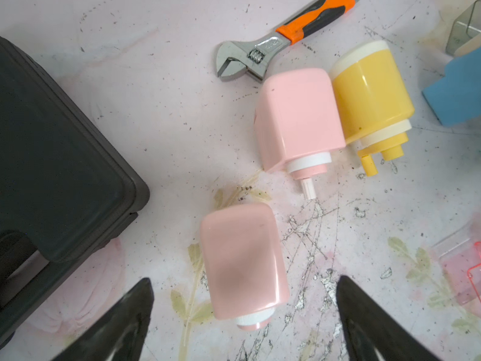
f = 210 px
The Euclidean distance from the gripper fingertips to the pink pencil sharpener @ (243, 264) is 39 millimetres.
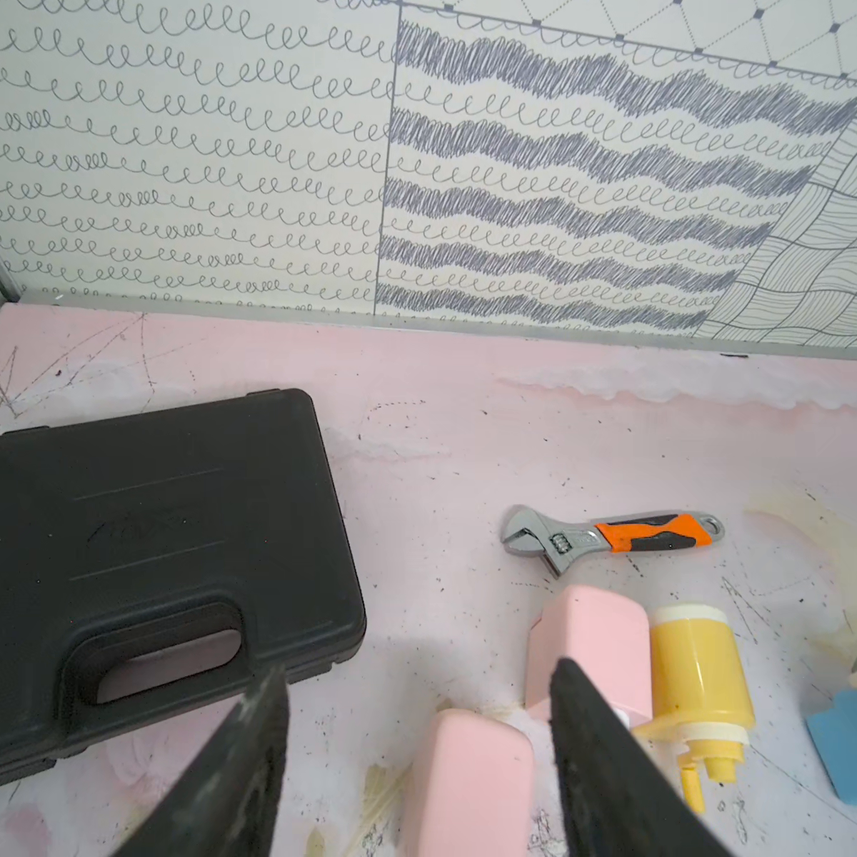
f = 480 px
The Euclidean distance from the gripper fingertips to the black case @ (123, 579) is 253 millimetres.
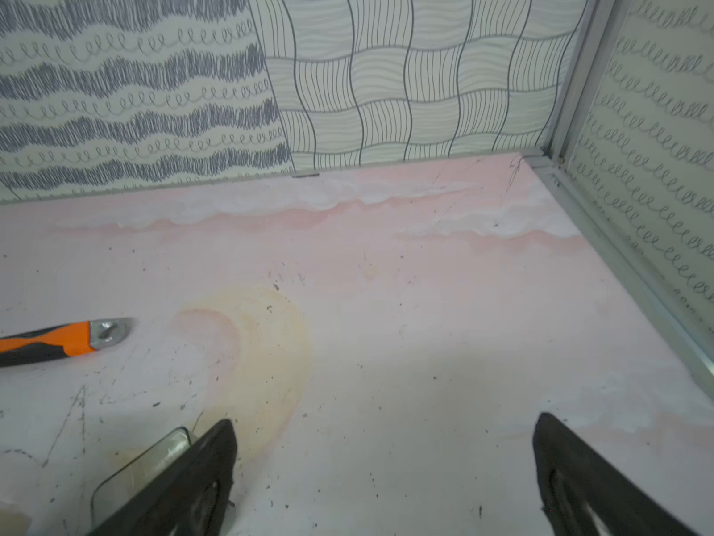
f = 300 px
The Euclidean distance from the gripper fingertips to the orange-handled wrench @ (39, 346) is 309 millimetres.
